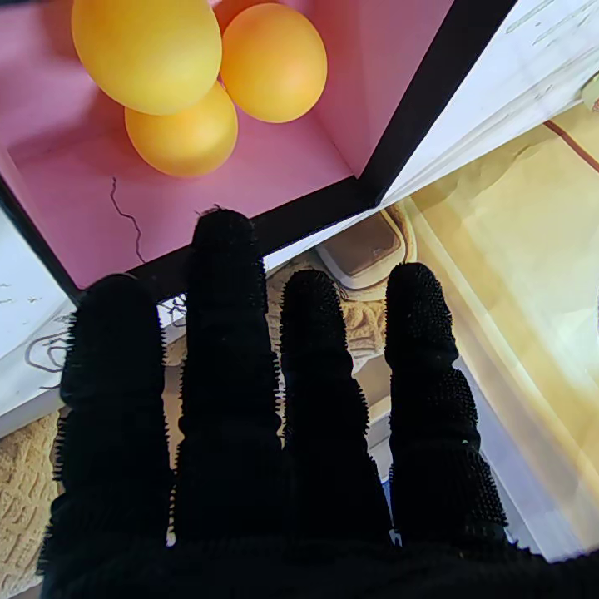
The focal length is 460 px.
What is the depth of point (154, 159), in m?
0.161
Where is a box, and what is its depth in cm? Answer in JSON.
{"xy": [104, 215], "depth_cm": 16.8}
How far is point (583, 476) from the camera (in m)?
0.505
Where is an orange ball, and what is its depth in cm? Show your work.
Pixel: (185, 140)
Endpoints: (136, 149), (237, 121)
Size in pixels = sqrt((237 - 136)**2 + (149 - 121)**2) = 105 px
True size ~ 3.7 cm
Depth = focal length * true size / size in pixels = 460 * 3.7 / 105 = 16.2 cm
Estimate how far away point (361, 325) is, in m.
0.546
